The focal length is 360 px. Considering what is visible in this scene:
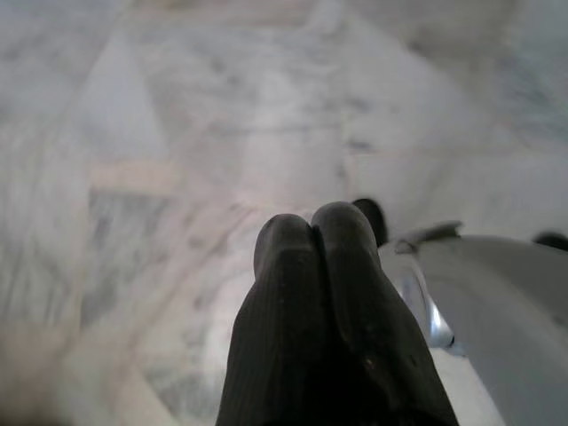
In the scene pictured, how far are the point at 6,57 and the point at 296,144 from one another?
2.436 ft

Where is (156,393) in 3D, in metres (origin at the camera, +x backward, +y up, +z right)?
(-0.743, -0.370, -0.273)

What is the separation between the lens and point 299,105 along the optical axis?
0.637 m

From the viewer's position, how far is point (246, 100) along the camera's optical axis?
2.126ft

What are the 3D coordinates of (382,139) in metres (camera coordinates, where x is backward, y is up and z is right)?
(-0.625, 0.130, 0.164)

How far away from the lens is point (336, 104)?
0.629 metres

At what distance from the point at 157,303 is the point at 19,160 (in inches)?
17.37

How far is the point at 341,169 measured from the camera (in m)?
0.637

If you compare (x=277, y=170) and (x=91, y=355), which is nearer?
(x=277, y=170)

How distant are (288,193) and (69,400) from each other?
70.2 centimetres

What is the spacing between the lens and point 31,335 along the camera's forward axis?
0.802 metres

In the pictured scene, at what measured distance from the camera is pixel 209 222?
0.677 meters

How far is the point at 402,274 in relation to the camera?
26.0 centimetres

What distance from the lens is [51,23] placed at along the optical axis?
2.656 ft

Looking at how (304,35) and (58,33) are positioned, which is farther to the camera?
(58,33)

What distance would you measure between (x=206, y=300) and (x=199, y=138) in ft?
1.009

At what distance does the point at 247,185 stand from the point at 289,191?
0.079 meters

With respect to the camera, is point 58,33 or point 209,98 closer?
point 209,98

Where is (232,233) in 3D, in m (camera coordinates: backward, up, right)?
(-0.673, -0.035, -0.103)

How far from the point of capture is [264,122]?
0.647 m

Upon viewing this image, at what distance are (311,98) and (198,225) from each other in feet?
1.023
